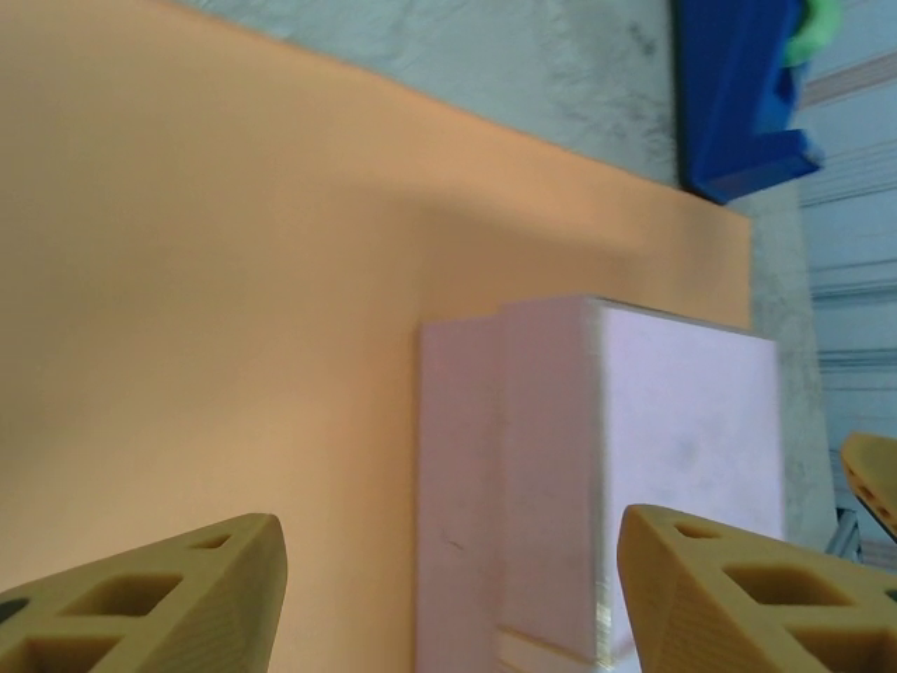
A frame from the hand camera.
With x right, y up, z forward as the camera axes, give the position of the tape dispenser relative to the gripper's fingertips in cm.
(17.3, 17.3, 22.6)
